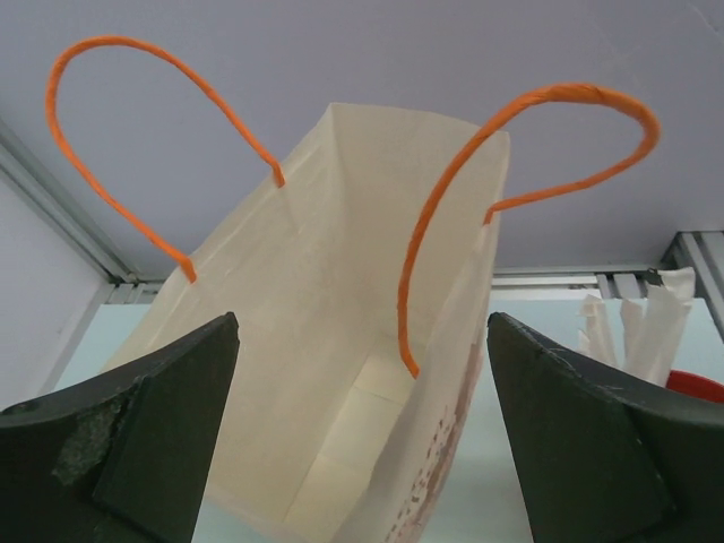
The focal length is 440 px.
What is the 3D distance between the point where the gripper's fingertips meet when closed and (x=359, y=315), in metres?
0.26

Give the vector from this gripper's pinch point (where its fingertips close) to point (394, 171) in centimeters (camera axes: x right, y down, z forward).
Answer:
(2.0, -8.4, 13.4)

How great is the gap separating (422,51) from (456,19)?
3.5 centimetres

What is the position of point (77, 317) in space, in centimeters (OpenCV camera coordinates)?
(-37.8, 5.5, 57.3)

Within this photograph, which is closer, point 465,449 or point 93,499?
point 93,499

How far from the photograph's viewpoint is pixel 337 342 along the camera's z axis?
38.8 centimetres

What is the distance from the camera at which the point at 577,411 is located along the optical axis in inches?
3.43

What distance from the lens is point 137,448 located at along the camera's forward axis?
0.279 feet

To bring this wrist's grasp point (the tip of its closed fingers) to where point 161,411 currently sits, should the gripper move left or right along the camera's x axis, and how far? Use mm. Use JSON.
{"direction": "left", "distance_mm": 42}

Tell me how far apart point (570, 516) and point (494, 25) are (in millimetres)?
351

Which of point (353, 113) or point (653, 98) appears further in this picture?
point (653, 98)

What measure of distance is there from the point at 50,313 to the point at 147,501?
56.7 cm

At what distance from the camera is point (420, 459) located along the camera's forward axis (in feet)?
0.68

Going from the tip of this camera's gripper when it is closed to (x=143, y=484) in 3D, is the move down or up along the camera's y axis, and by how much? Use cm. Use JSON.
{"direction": "down", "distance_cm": 2.4}

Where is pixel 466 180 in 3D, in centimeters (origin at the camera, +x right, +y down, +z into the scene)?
(5.9, -5.6, 26.0)

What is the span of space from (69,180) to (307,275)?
1.260ft

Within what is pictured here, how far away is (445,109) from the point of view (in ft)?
1.29

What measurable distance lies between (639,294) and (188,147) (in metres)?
0.50

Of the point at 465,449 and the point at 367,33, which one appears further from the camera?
the point at 465,449

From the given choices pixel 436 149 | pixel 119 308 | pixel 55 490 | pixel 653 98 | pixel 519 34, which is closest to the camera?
pixel 55 490

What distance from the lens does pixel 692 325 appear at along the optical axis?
1.391 ft

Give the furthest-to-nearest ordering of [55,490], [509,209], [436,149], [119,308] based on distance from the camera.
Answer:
[119,308] > [509,209] > [436,149] > [55,490]

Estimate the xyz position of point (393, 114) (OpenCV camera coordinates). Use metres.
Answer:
(0.016, -0.093, 0.256)

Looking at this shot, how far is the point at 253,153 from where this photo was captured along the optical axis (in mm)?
455

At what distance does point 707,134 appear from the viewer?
0.39m

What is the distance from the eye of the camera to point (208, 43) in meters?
0.37

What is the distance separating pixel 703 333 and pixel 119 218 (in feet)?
2.17
